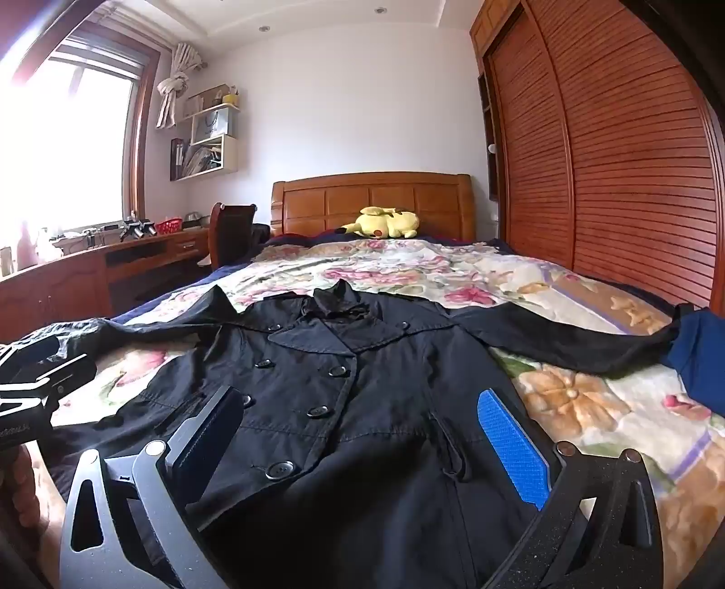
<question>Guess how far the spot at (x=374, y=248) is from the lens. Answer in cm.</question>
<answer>153.5</answer>
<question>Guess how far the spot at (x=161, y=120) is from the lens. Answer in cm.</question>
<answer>128.4</answer>
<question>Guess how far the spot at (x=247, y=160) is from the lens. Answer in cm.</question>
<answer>188.8</answer>
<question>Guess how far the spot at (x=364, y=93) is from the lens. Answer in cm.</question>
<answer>166.2</answer>
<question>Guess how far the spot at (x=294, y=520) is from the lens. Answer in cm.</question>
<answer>13.8</answer>
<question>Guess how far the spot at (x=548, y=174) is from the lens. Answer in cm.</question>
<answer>92.9</answer>
